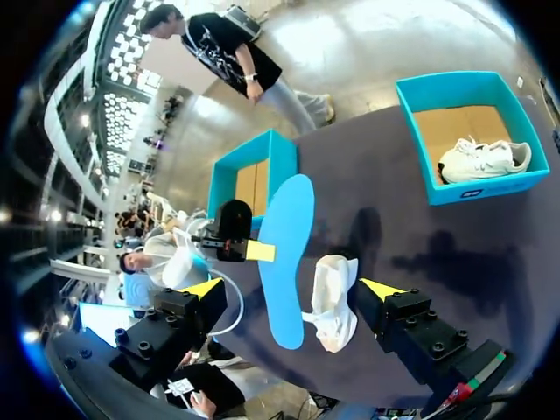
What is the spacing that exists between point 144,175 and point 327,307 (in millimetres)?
7454

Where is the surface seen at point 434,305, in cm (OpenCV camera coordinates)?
(35.1, 22.4, 31.2)

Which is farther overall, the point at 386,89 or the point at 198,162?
the point at 198,162

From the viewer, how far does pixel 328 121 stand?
1.514 m

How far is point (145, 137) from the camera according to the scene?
473.2cm

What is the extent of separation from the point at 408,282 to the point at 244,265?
0.619m

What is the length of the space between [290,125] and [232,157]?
1351mm

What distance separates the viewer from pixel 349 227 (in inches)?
19.66

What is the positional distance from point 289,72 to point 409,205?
2.656 m

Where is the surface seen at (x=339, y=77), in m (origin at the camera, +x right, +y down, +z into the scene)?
(0.516, -1.496, 1.543)

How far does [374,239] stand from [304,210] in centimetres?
30.4

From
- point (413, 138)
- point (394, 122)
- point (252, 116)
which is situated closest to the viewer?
point (413, 138)

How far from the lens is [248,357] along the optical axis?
2.142ft

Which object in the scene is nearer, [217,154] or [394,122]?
[394,122]

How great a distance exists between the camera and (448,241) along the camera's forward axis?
1.066 feet

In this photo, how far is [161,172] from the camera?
4919 millimetres

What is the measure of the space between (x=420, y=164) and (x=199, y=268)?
0.628m

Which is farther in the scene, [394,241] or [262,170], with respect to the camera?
[262,170]

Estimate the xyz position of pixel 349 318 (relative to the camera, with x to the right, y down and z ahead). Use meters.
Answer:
(0.150, 0.273, 0.413)

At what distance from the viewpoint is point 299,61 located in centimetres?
199.3

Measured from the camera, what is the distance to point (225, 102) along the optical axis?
3.158 m

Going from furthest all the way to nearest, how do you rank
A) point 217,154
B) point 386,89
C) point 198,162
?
point 198,162
point 217,154
point 386,89

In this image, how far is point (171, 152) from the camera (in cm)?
467.4
